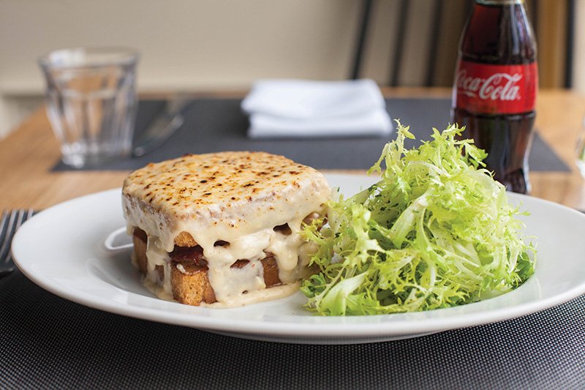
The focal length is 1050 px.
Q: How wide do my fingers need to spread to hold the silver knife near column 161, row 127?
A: 2.0 centimetres
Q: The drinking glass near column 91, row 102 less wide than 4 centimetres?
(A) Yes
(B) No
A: (B)
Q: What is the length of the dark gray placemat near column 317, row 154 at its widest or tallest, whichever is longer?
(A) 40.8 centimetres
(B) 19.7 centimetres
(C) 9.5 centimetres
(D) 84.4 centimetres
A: (A)
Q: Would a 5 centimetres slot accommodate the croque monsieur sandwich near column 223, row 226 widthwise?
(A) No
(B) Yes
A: (A)
